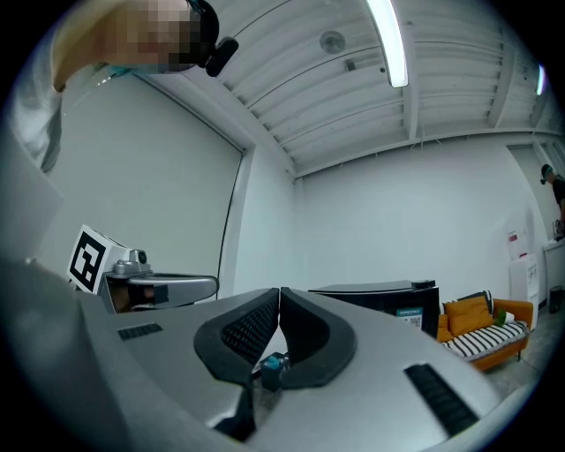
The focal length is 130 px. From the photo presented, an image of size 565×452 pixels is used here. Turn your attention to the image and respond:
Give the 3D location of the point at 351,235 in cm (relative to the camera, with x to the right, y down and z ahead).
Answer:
(88.1, 15.8, 162.5)

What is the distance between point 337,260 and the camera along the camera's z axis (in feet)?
5.33

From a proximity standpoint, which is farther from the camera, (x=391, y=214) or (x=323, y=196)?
(x=323, y=196)

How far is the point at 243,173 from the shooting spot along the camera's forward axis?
146.3cm

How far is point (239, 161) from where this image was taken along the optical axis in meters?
1.60

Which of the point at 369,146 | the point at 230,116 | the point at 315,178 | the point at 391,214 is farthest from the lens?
the point at 315,178

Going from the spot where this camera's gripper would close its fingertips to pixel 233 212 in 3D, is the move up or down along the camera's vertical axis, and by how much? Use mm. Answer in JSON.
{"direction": "up", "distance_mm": 164}

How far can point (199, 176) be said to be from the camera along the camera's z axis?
3.710 feet

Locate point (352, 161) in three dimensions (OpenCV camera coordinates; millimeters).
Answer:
(1116, -1000, 1922)

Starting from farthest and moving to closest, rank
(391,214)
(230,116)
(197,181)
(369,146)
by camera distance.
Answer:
(369,146) → (391,214) → (230,116) → (197,181)

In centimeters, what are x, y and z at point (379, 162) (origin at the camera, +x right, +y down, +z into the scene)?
(143.7, -91.5, 166.5)

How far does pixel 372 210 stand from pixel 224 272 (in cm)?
185.0

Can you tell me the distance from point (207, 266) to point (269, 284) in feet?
2.09

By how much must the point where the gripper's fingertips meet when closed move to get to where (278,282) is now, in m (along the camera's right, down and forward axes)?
(-0.058, 0.626, 1.326)

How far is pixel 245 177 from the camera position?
1396mm

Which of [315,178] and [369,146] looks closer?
[369,146]

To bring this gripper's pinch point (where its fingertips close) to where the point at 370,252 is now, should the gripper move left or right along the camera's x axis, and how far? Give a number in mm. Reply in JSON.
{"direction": "right", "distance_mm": 1049}

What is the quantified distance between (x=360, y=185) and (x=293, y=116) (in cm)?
134.4

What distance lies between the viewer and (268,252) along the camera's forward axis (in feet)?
4.61

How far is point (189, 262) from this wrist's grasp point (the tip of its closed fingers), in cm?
116.3

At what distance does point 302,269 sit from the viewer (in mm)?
1833

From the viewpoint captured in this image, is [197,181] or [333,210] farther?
[333,210]

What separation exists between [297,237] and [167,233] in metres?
1.60

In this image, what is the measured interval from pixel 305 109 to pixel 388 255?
2063 mm

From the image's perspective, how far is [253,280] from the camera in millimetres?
1147

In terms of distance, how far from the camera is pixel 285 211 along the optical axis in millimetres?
1876

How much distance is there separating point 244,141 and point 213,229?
3.928ft
